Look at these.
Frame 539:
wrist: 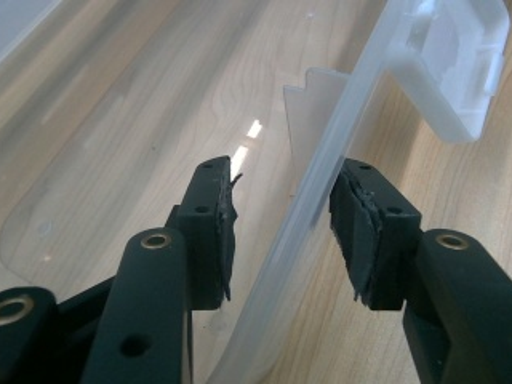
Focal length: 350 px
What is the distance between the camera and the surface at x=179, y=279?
0.06 m from the camera.
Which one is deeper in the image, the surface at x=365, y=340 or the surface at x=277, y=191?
The surface at x=277, y=191 lies farther out.
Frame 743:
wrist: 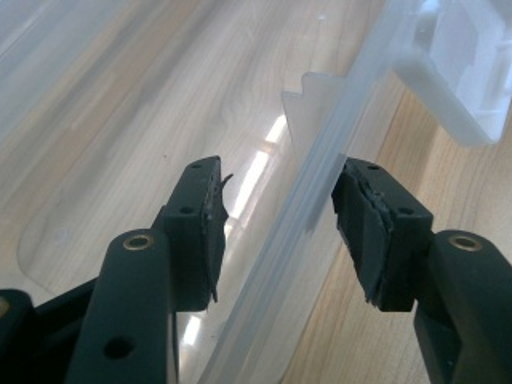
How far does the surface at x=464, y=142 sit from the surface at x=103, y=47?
Straight line: 0.27 m.
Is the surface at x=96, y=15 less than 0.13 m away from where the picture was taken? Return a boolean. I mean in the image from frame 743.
False
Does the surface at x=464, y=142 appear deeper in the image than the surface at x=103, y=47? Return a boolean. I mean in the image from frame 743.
False
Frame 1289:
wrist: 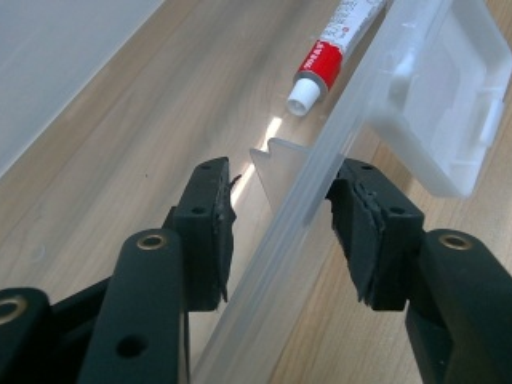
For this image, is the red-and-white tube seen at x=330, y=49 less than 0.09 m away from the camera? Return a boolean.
False
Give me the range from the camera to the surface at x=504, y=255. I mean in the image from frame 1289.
Looks like 0.15 m.
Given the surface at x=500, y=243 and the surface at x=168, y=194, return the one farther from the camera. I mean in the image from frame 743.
That would be the surface at x=168, y=194.
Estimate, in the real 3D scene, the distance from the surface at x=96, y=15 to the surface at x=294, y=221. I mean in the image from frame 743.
Roughly 0.31 m in a straight line.
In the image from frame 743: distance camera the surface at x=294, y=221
0.09 m.
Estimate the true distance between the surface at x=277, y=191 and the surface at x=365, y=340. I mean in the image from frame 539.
approx 0.08 m
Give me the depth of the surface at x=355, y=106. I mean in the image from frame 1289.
It's roughly 0.09 m from the lens.
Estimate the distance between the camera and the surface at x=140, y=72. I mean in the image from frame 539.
Looks like 0.24 m.
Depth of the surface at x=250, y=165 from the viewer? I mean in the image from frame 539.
0.20 m.
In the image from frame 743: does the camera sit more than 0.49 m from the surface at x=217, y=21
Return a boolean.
False
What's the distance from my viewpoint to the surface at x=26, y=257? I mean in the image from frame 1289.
0.20 m, roughly.
